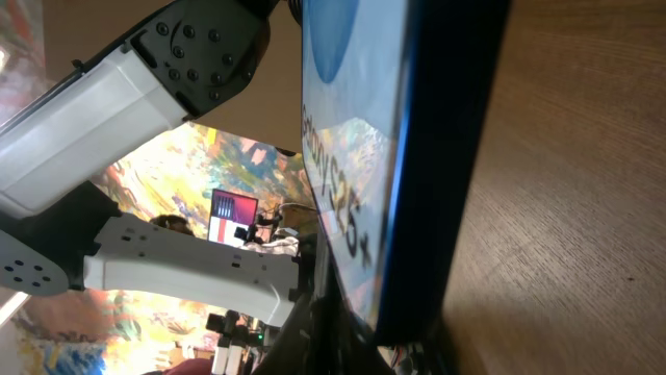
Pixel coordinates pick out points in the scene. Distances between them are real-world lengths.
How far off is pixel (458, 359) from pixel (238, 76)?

12.9 in

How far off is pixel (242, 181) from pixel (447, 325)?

100.9 in

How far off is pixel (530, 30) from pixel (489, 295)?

10.6 in

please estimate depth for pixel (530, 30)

13.6 in

